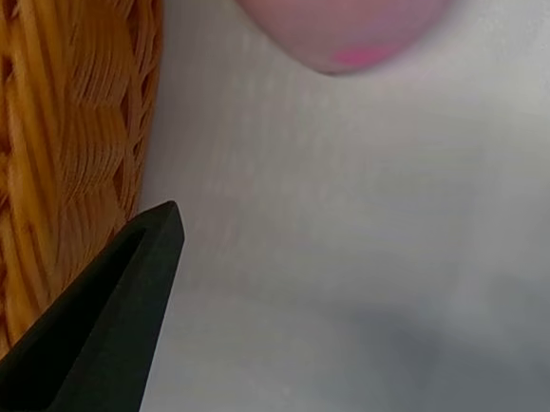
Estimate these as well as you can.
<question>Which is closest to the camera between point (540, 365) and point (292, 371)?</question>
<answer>Point (540, 365).</answer>
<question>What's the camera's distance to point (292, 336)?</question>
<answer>~22.5 cm.</answer>
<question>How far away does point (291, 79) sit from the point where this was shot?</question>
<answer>~21.4 cm.</answer>
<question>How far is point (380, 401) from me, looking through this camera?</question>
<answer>~21.6 cm.</answer>
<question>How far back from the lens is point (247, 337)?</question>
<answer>~23.1 cm.</answer>
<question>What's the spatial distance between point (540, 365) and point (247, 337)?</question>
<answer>~10.6 cm.</answer>
